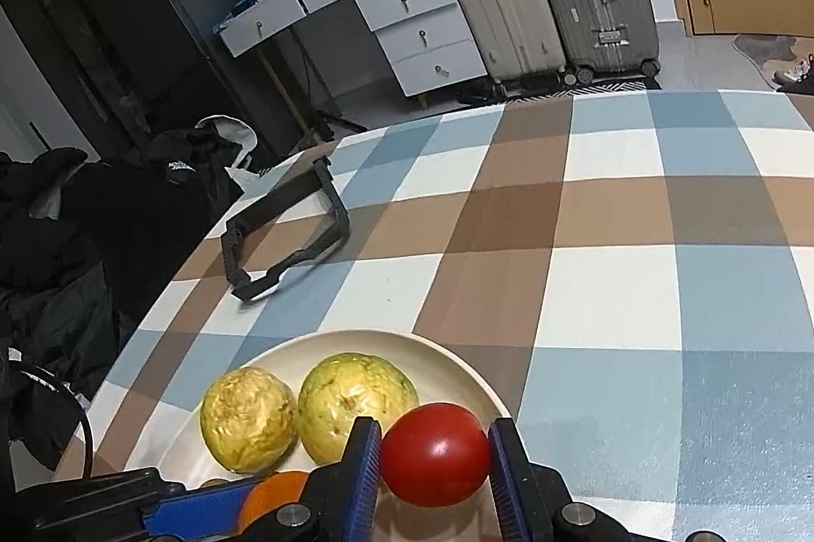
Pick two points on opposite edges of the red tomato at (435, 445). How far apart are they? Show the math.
Actual size ≈ 3.0 cm
Edge pixels: (435, 402), (435, 508)
Size in the image = 508 − 402 = 106 px
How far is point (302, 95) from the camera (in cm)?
193.2
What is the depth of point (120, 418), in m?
0.290
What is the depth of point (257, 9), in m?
1.283
